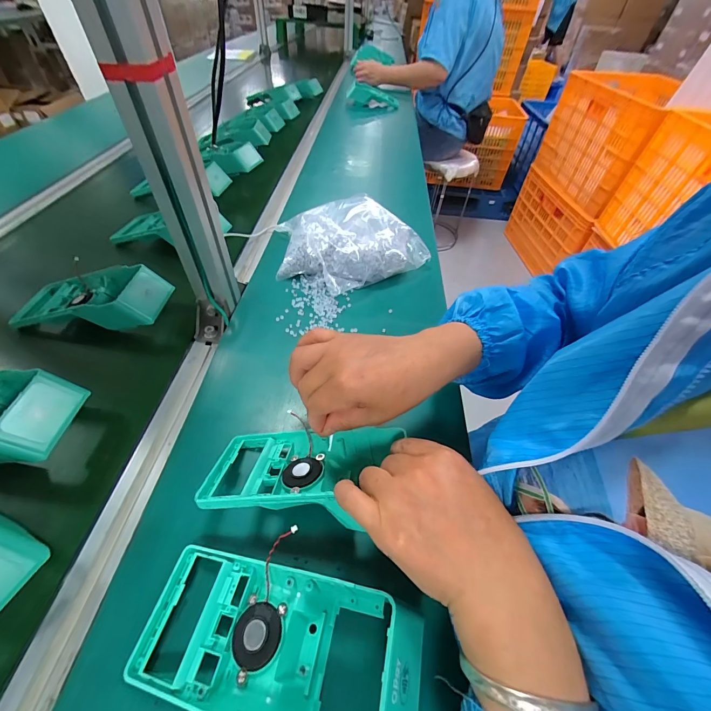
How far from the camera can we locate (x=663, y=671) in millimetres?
128

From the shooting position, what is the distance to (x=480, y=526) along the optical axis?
0.184 meters

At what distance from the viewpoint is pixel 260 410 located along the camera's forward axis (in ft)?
1.166

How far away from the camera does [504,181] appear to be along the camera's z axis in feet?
7.120

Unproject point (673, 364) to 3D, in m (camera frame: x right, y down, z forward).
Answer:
(0.157, 0.004, 0.160)

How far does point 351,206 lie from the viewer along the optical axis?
540 mm

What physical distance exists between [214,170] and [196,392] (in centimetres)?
52.2

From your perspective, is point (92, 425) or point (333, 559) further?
point (92, 425)

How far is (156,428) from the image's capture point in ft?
1.106

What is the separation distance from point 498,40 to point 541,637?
1921mm

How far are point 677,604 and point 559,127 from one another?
2.075m

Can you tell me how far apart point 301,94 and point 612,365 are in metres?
1.391

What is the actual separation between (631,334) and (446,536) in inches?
5.94

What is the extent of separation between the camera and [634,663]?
0.451ft

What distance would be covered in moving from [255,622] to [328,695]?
68mm

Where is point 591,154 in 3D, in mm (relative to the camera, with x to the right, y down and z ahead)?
(1019, -870, 1397)

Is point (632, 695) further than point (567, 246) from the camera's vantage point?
No

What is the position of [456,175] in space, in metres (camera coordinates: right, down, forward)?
(0.519, -0.926, 1.661)

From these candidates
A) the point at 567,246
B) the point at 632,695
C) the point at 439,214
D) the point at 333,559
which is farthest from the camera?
the point at 439,214

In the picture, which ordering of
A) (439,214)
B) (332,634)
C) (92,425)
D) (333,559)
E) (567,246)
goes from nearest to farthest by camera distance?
(332,634), (333,559), (92,425), (567,246), (439,214)

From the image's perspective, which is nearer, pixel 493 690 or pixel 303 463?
pixel 493 690

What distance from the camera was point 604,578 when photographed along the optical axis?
16.3cm

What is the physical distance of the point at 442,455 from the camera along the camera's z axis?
212mm
